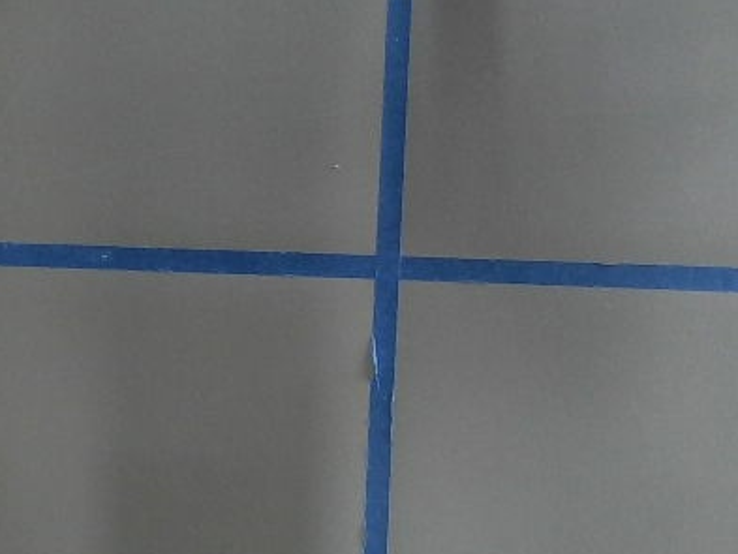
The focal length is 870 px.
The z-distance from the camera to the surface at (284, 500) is 0.357m.
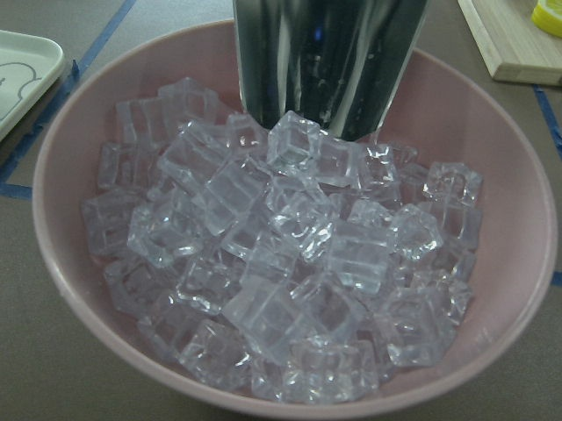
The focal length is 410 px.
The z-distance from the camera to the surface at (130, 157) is 0.197m.
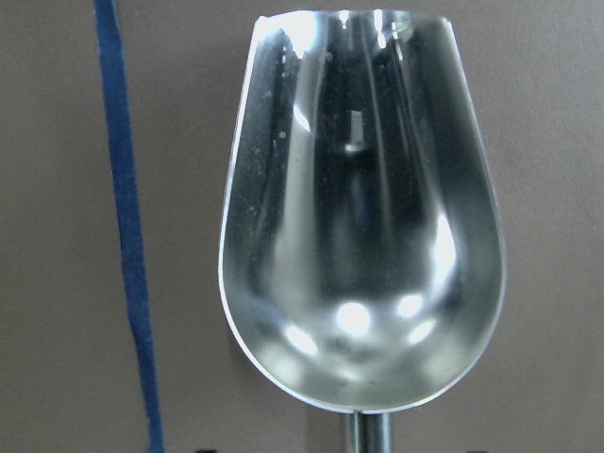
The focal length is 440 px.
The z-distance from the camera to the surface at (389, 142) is 0.138m.
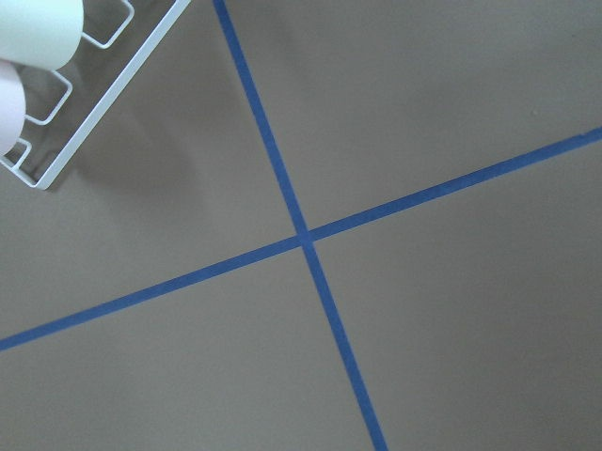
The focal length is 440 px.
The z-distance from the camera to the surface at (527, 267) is 0.337m.
